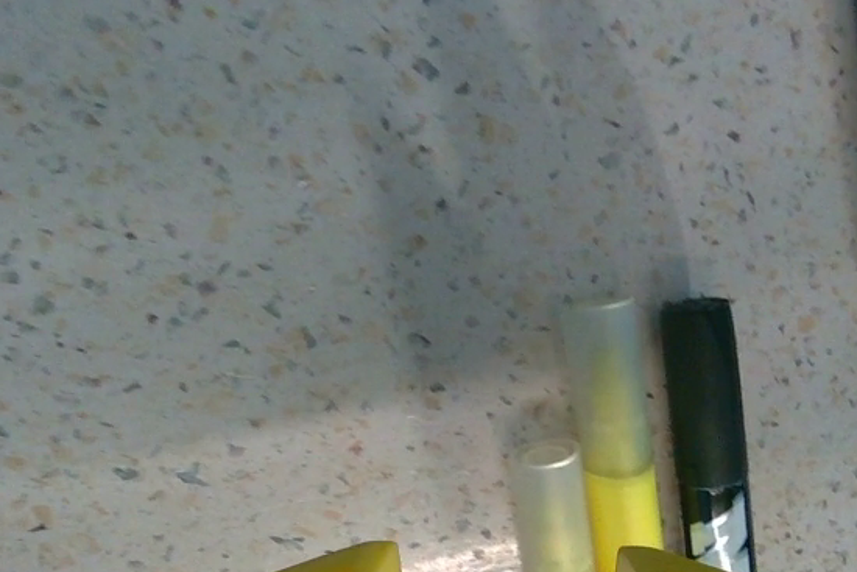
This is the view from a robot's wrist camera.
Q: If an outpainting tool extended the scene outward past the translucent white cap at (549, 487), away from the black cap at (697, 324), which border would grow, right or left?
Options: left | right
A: left
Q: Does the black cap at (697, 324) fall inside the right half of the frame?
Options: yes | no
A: yes
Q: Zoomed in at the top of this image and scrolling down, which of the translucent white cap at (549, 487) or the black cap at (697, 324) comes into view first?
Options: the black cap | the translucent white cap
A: the black cap
